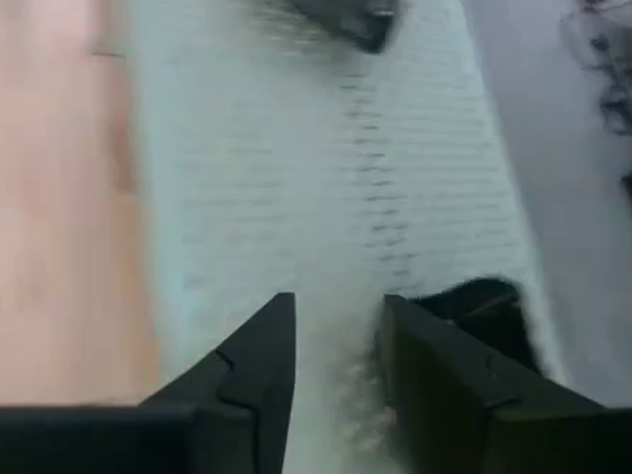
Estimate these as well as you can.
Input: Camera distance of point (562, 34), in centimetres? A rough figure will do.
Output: 231 cm
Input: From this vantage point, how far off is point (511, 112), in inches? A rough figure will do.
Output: 77 in
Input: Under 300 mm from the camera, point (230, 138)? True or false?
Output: true
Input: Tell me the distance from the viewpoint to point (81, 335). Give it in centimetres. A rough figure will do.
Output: 29 cm
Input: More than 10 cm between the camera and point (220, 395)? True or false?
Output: false
